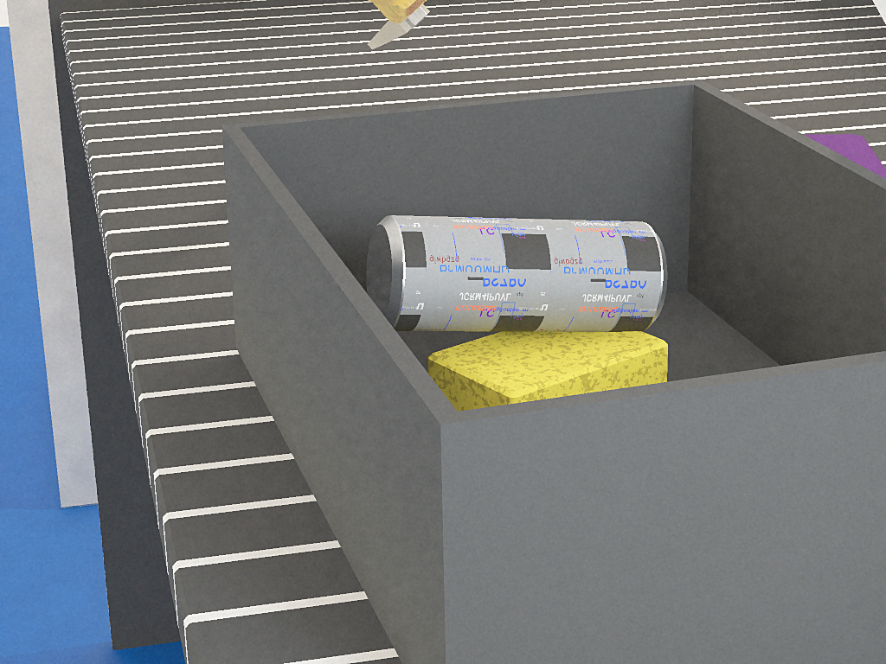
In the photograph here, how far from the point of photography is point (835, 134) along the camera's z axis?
1309mm

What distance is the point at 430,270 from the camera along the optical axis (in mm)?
811

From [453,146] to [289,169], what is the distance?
0.285 ft

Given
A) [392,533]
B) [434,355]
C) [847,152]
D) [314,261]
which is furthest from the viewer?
[847,152]

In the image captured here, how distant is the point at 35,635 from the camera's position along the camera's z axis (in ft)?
6.778

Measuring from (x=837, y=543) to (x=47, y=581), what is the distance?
168.9cm

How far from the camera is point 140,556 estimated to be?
2000 mm

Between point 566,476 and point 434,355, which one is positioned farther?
point 434,355

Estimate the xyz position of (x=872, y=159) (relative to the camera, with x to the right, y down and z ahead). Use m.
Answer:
(0.296, -0.119, 1.248)

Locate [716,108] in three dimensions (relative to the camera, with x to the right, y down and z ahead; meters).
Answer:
(0.142, -0.116, 0.938)

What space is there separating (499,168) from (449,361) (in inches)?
6.03

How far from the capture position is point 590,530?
0.594 meters

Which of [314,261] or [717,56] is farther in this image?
[717,56]

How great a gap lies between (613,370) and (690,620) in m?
0.229

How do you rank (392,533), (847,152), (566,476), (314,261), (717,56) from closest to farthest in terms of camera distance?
(566,476) → (392,533) → (314,261) → (847,152) → (717,56)

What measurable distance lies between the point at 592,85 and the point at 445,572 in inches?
36.48

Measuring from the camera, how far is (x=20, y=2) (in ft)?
6.945

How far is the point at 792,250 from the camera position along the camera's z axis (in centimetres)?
87.5

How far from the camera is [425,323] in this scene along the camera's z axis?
0.825 m

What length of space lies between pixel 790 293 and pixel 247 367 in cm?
27.4

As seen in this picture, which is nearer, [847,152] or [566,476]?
[566,476]

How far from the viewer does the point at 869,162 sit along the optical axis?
1242 millimetres

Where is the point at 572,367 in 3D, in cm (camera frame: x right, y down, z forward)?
(5.9, 1.6, 82.5)
